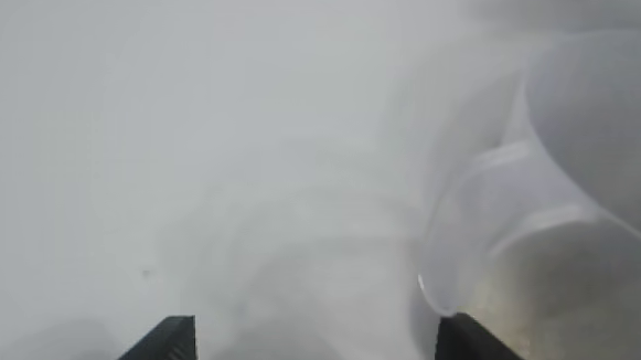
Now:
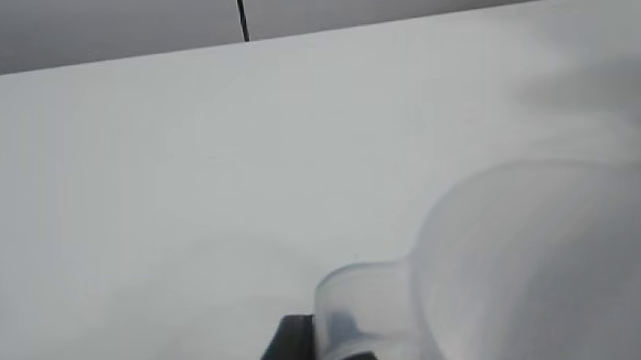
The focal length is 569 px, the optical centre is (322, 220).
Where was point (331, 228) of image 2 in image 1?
[254, 135]
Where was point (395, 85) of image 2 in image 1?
out of view
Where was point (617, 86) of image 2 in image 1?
[532, 9]
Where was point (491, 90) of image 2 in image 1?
[412, 7]
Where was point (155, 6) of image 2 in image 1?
out of view
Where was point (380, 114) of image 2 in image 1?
[297, 24]
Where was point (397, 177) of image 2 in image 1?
[323, 85]
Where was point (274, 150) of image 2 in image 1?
[178, 56]
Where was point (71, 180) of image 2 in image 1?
out of view
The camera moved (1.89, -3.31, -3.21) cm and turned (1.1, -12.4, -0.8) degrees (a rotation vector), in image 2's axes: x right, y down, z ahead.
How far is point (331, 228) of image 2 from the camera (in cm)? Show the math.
Same point in image 1: (254, 135)
Lens distortion: small
Without the rotation = (254, 135) rotated by (-1.1, 12.4, 0.8) degrees = (379, 146)
Shift in y = 146 - 228 = -82 px
Pixels from centre = 146 - 220 = -74 px
Depth = (focal length · move down - pixels from centre · move ahead) / shift = (569 · (-3.31) - (-74) · (-3.21)) / (-82) = (-1883.39 - 237.54) / (-82) = -2120.93 / (-82) = 25.9 cm
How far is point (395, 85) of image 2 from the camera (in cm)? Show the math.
Same point in image 1: out of view, so can't triangulate
Depth by eye ≈ 33.1 cm
